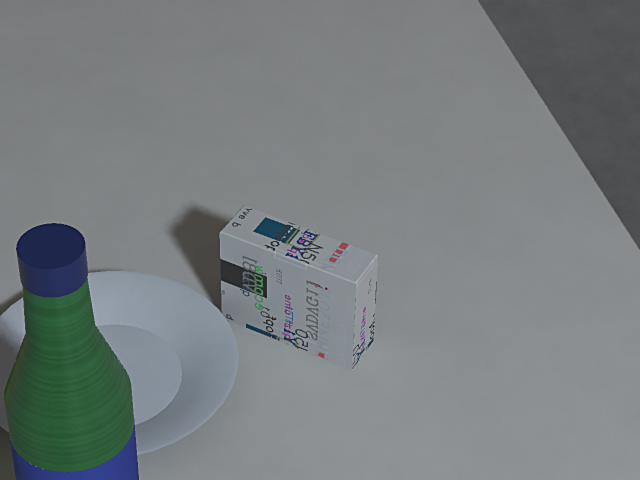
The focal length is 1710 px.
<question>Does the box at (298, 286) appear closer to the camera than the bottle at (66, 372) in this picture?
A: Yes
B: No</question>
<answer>B</answer>
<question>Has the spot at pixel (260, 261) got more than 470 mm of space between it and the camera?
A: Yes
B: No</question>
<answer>A</answer>
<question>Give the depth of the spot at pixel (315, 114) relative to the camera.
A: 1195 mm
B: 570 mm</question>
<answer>A</answer>
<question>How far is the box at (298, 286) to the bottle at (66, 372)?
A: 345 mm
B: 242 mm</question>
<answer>B</answer>
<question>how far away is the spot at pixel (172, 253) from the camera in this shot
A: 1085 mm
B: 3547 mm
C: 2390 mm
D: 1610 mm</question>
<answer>A</answer>
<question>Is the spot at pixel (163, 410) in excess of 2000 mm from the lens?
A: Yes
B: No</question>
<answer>B</answer>
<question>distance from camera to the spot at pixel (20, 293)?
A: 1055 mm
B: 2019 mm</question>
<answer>A</answer>
